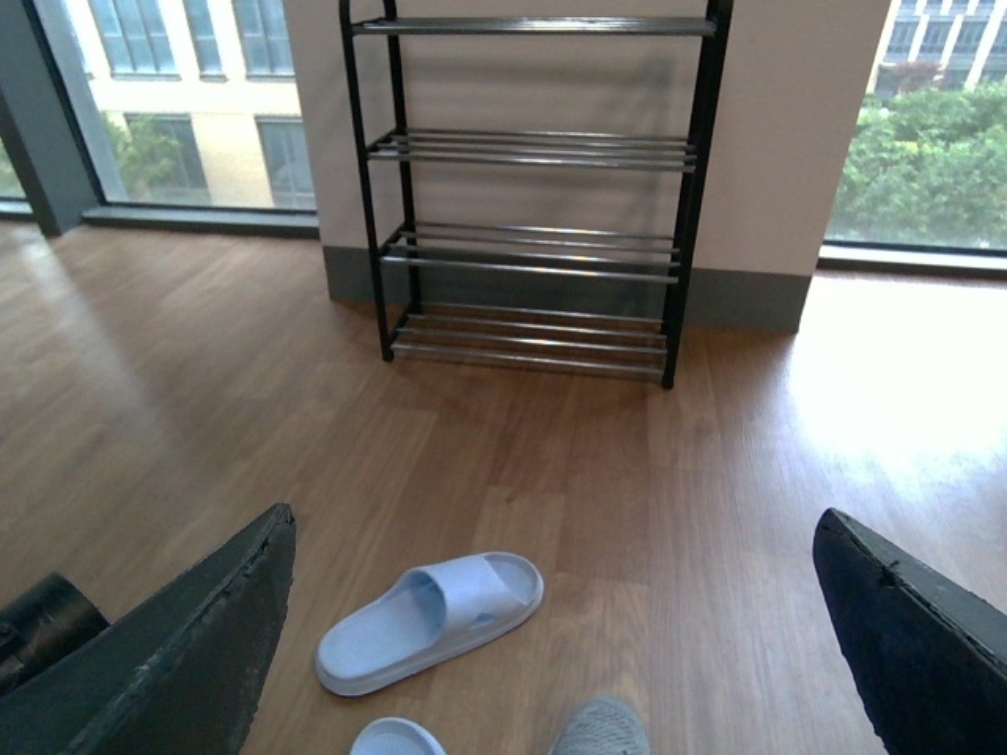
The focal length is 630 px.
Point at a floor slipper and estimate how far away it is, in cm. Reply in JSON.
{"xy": [446, 609], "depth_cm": 63.6}
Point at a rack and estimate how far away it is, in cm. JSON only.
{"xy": [571, 338], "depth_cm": 122.0}
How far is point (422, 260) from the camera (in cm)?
126.9
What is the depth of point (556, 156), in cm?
108.4
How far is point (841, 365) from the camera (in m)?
1.103
